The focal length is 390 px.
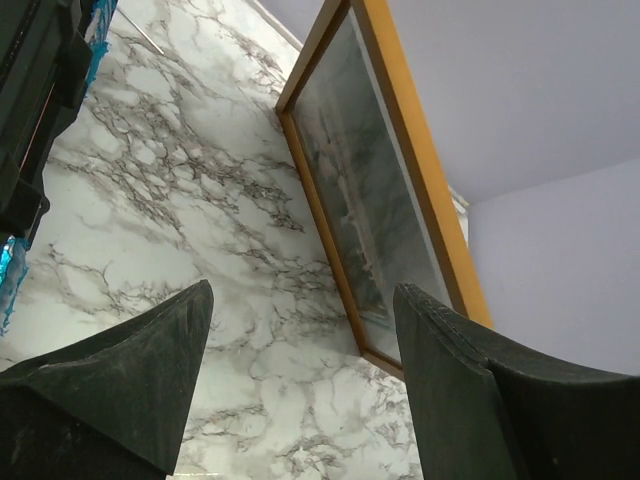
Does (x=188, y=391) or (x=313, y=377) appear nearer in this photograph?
(x=188, y=391)

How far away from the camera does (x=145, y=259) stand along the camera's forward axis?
0.43 metres

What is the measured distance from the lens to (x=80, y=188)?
40.1 cm

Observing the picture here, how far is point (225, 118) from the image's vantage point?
553 millimetres

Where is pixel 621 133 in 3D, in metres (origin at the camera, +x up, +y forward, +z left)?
(0.229, 0.796, -0.614)

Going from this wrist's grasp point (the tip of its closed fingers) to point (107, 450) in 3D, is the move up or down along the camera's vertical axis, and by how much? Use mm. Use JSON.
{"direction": "down", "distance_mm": 21}

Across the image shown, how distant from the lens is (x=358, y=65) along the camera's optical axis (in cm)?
37.8

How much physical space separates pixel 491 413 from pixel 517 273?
38.69 inches

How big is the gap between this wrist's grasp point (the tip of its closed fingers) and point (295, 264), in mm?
442

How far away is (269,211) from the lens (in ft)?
1.89

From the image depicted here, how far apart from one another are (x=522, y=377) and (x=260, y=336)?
0.48m

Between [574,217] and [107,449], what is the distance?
3.423 ft

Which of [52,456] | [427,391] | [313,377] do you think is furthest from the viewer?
[313,377]

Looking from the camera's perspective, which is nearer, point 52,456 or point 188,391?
point 52,456

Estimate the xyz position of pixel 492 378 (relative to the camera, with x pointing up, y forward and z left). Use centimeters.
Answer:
(-2.4, 7.0, -3.1)

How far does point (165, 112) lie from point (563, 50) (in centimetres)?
64.6

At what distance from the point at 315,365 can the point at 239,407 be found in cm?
13.6

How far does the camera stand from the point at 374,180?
433mm

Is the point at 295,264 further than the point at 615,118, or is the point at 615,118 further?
the point at 615,118

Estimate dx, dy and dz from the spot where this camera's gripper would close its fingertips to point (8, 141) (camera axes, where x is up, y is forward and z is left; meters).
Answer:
(0.074, 0.058, 0.162)

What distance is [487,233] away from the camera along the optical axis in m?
1.04

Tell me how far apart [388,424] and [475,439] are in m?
0.65

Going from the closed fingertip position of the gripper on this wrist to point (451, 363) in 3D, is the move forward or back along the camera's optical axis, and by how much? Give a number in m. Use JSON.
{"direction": "back", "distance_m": 0.060}

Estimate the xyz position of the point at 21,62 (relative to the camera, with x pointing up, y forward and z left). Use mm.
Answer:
(97, 207, 161)

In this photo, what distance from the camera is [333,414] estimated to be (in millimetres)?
583

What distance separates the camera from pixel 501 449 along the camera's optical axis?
6.7 centimetres

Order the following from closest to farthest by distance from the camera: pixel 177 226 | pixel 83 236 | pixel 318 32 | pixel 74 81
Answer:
pixel 74 81 → pixel 83 236 → pixel 318 32 → pixel 177 226
